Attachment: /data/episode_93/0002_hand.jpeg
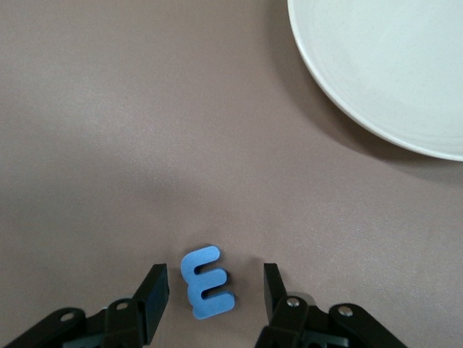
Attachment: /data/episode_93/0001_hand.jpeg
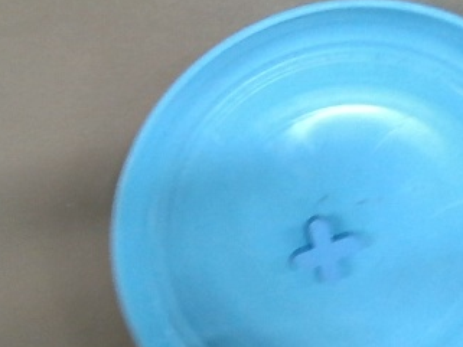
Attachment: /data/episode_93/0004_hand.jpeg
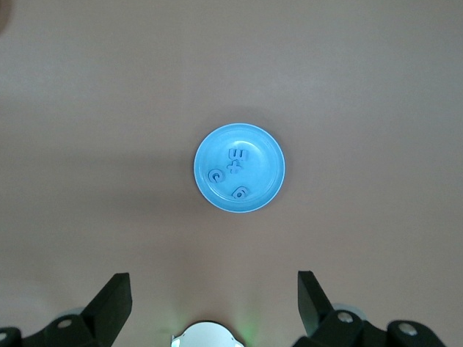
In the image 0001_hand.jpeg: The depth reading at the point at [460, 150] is 9 inches.
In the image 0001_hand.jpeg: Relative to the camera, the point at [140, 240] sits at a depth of 9 inches.
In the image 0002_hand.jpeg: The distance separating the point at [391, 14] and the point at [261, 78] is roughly 4 inches.
